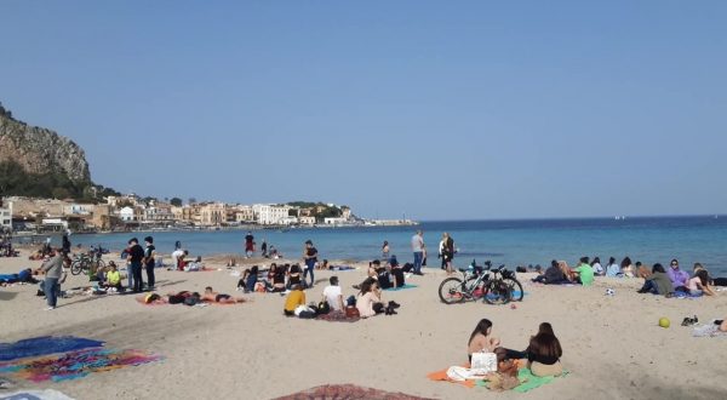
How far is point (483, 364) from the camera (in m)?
8.289
